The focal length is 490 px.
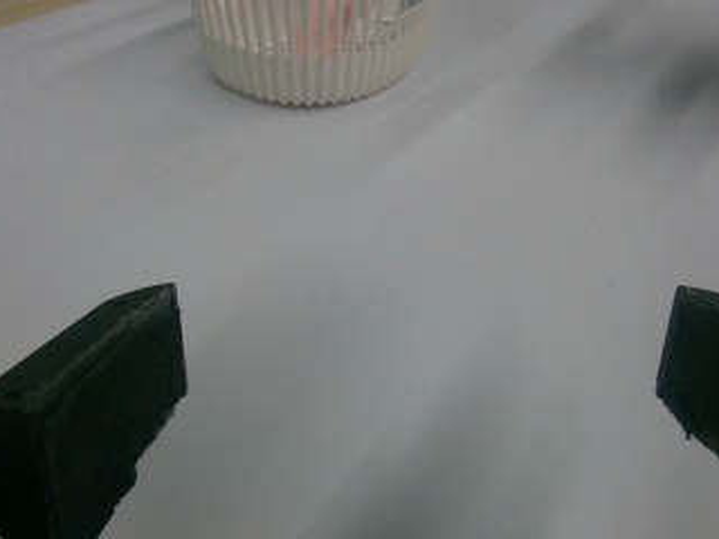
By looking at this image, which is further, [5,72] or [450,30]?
[450,30]

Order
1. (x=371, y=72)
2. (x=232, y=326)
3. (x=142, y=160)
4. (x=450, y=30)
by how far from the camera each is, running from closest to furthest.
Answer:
(x=232, y=326) → (x=142, y=160) → (x=371, y=72) → (x=450, y=30)

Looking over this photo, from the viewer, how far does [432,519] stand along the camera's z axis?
14.8 centimetres

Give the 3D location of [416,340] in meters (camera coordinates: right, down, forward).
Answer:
(0.022, 0.027, 0.189)

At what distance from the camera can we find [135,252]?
212 mm

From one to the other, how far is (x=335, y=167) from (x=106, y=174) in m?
0.11

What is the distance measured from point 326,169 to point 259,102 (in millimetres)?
72

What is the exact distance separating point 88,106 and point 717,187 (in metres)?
0.35

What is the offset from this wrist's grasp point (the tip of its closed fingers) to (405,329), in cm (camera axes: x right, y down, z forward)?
(0.4, 1.6, 7.9)

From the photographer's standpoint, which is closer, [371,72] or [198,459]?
[198,459]

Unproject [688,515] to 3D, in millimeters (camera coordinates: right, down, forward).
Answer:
(105, 79, 150)

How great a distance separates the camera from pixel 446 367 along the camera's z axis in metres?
0.18

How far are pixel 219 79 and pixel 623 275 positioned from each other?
9.87 inches

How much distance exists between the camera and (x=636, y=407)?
0.17m

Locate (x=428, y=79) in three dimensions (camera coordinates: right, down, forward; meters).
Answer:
(0.044, -0.123, 0.313)

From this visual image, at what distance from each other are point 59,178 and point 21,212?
2.4cm

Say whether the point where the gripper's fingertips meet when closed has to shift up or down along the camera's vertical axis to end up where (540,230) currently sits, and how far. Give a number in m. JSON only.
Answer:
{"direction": "up", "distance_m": 0.026}

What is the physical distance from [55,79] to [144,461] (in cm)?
24.6

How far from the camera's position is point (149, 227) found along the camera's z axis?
8.70 inches

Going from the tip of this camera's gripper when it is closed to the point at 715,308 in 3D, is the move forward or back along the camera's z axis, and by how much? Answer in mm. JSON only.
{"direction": "back", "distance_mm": 39}

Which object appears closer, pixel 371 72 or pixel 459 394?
pixel 459 394

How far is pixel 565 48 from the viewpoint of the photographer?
0.35 metres

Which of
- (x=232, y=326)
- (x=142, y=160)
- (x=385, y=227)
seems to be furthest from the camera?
(x=142, y=160)

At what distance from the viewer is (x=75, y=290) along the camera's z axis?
0.20 meters

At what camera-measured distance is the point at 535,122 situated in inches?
11.35

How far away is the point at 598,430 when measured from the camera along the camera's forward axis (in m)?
0.17

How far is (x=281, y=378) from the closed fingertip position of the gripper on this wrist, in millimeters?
83
